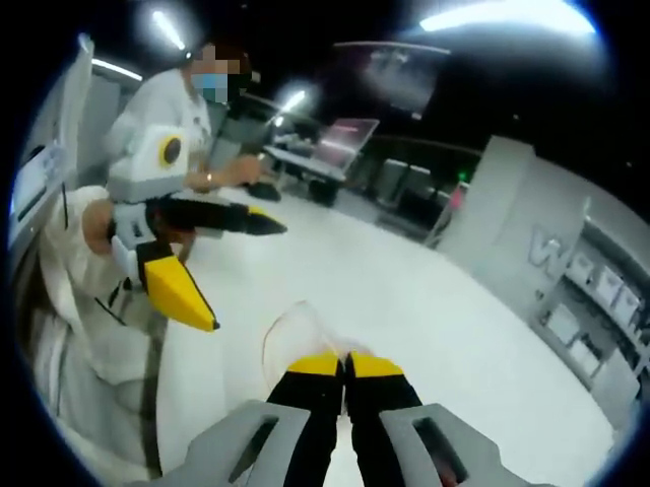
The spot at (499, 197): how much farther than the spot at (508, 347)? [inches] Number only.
66.9
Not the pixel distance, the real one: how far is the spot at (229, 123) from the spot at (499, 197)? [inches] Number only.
166.3
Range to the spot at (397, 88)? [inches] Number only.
22.2
